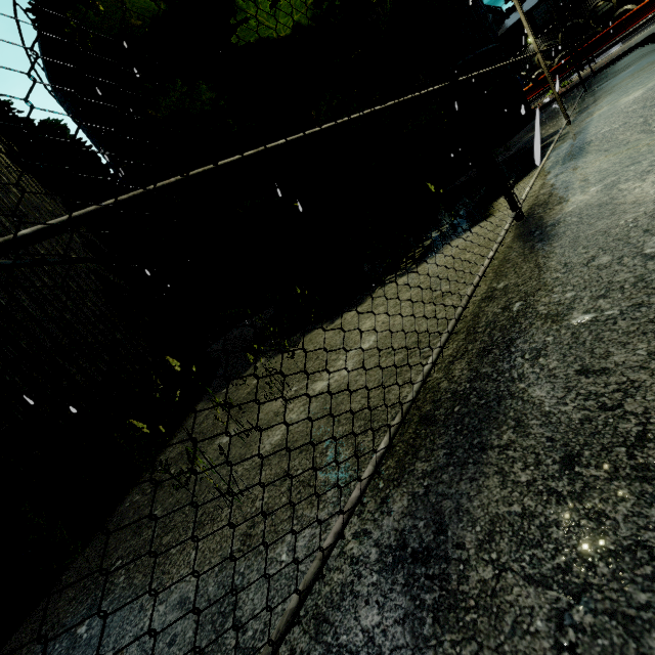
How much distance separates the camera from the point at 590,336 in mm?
1505

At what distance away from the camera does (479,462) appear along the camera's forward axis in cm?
127

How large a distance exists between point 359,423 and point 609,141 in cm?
513

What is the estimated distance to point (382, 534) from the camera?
1.26 meters

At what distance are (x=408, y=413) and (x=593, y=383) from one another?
2.70 feet

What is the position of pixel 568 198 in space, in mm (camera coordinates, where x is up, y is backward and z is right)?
(1232, -3117, 2294)

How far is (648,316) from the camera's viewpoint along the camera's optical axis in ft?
4.64

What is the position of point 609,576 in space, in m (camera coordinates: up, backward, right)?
(-0.62, -0.82, 0.70)

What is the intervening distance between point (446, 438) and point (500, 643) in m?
0.72

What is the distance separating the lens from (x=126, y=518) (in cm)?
305

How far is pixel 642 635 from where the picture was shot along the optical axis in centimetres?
72

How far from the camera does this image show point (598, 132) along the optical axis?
4.62m

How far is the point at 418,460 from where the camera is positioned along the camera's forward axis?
4.82 ft

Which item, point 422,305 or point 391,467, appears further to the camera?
point 422,305

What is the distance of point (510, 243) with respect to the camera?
304 centimetres

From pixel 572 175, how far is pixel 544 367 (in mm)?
3362

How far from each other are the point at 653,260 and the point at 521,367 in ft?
3.09

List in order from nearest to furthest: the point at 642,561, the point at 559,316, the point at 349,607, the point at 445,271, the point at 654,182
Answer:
the point at 642,561, the point at 349,607, the point at 559,316, the point at 654,182, the point at 445,271

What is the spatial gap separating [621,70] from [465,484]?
1315cm

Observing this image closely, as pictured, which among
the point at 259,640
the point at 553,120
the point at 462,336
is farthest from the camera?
the point at 553,120

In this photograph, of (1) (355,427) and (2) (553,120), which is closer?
(1) (355,427)

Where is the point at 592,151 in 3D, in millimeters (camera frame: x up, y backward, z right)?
(2238, -4176, 3373)
